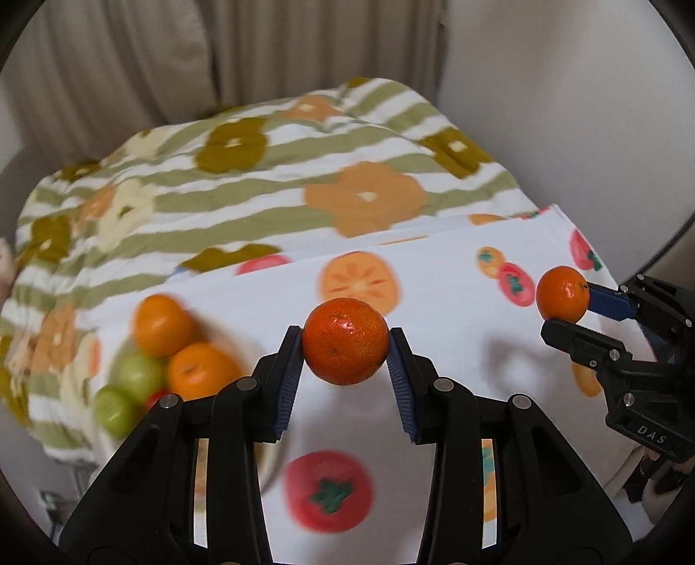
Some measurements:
Query: For a 3 in opening, is the dark orange mandarin at (346, 334) narrow enough? Yes or no?
Result: Yes
